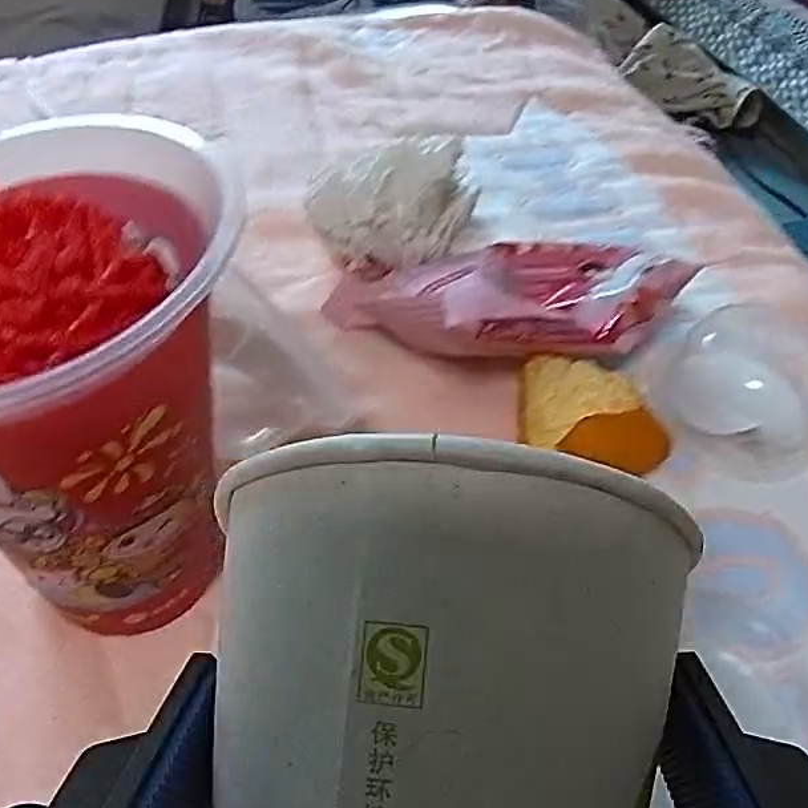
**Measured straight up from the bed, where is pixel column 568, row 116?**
~0.0 in

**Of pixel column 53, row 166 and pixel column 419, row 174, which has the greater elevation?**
Pixel column 53, row 166

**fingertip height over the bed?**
~3.0 in

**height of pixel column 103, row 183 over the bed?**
~4.0 in

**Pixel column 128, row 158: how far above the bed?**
~4.1 in

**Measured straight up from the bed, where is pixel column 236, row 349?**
~1.7 in

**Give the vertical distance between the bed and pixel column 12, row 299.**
~3.9 in

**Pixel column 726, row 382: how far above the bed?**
~0.0 in

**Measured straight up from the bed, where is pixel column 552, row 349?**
~1.0 in

